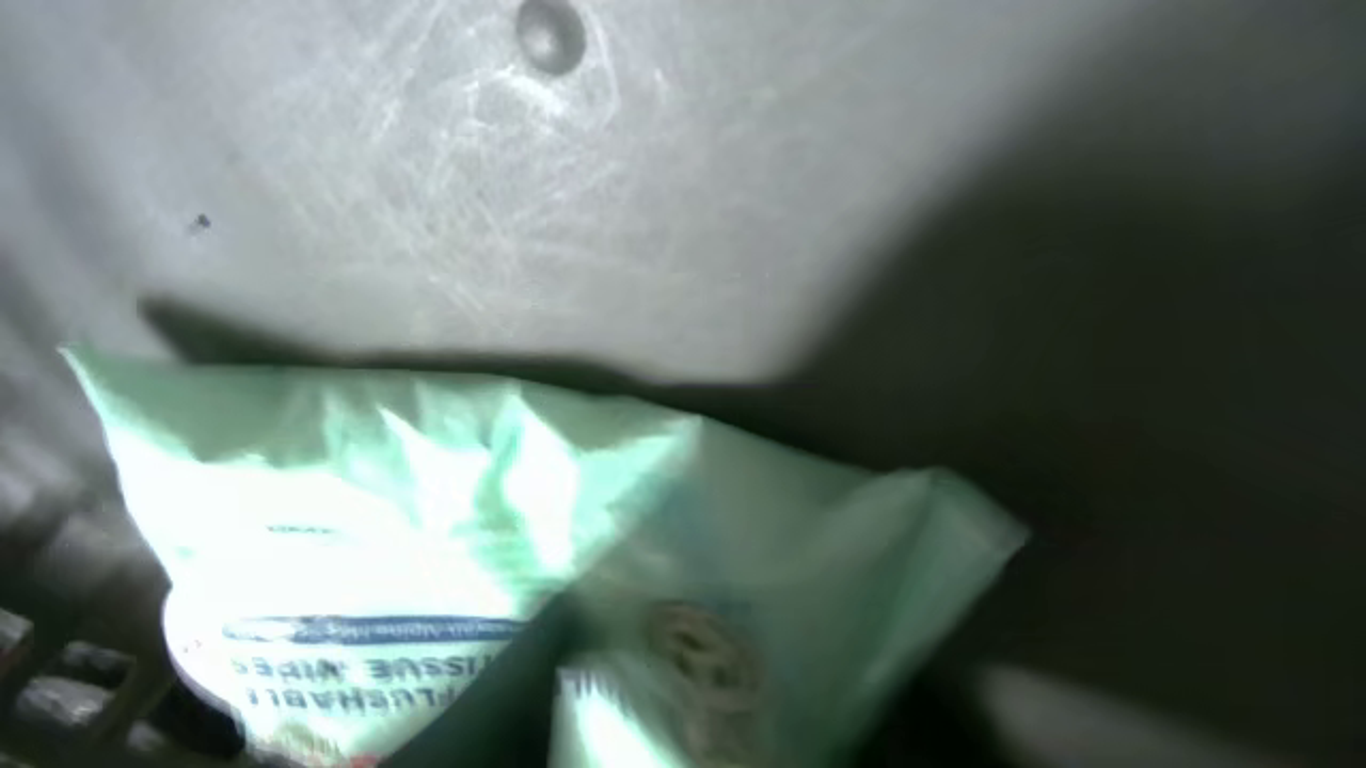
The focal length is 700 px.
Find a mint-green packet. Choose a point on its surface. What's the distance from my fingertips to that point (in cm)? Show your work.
Where the fingertips would meet: pixel (681, 630), depth ≈ 9.5 cm
Mint-green packet: pixel (372, 508), depth ≈ 7.6 cm
Forward = object depth − fingertip depth = 7.6 − 9.5 = -1.9 cm
Right of the fingertips ≈ -3.4 cm
Down from the fingertips ≈ -2.0 cm
Distance = √(forward² + right² + down²) = √((-1.9)² + (-3.4)² + (-2.0)²) = 4.4 cm
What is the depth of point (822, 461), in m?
0.08
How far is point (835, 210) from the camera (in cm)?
6.2
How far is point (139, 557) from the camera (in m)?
0.15
